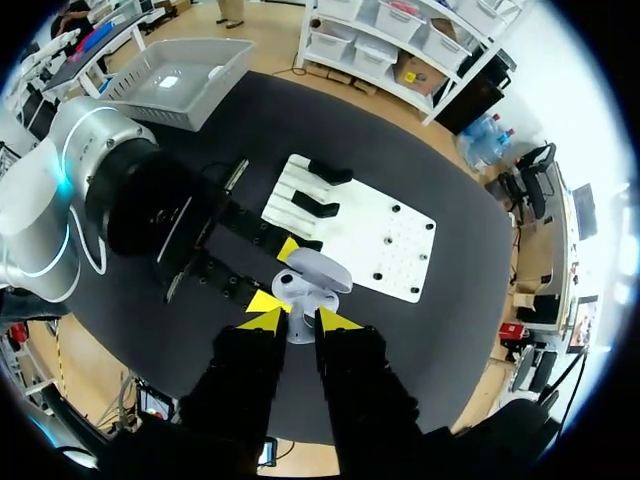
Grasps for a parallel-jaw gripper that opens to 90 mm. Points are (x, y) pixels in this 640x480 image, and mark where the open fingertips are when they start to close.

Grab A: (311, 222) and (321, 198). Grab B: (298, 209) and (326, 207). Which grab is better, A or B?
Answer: A

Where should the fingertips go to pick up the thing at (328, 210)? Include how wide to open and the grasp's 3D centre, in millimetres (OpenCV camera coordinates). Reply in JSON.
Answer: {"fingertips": [[307, 221], [317, 196]], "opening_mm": 42, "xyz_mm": [7, -37, 312]}

